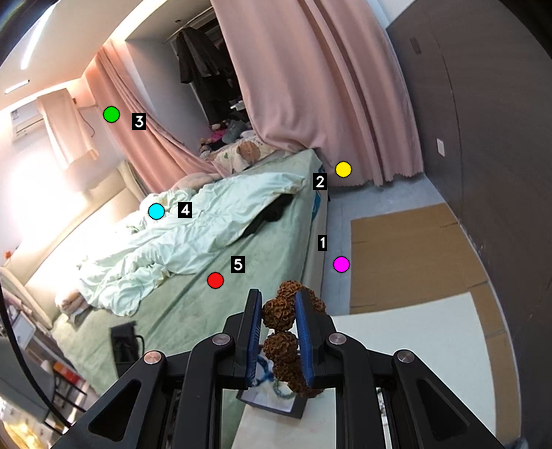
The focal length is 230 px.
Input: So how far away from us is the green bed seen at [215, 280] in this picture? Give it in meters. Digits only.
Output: 0.71
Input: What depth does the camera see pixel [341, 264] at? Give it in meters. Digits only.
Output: 1.17
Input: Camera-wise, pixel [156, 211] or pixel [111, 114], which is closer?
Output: pixel [156, 211]
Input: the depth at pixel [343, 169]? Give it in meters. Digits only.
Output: 1.63
